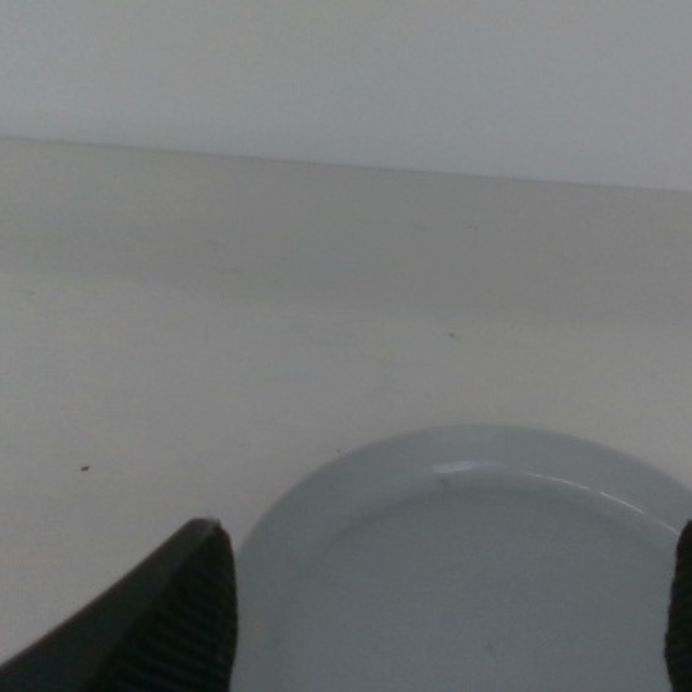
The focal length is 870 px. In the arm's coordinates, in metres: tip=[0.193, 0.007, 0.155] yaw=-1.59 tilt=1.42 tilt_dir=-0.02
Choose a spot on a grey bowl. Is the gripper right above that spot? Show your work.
Grey bowl: at (469, 558)
Spot straight below the gripper: below the image
Gap right in the image ≈ 0.014 m
Gap up in the image ≈ 0.146 m
Image right, in the arm's axes = (cos(yaw), sin(yaw)) = (cos(-1.59), sin(-1.59)) = (-0.019, -1.000)
Image up, in the arm's axes = (-sin(yaw), cos(yaw)) = (1.000, -0.019)
Move = gap right · image right + gap up · image up = 0.014 · (-0.019, -1.000) + 0.146 · (1.000, -0.019) = (0.146, -0.017) m
Goal = tip + move = (0.193, 0.007) + (0.146, -0.017) = (0.339, -0.010) m
Length of the move = √(0.146² + (-0.017)²) = 0.147 m
Lined up (within 0.02 m)? 0.147 ≥ 0.02, so no
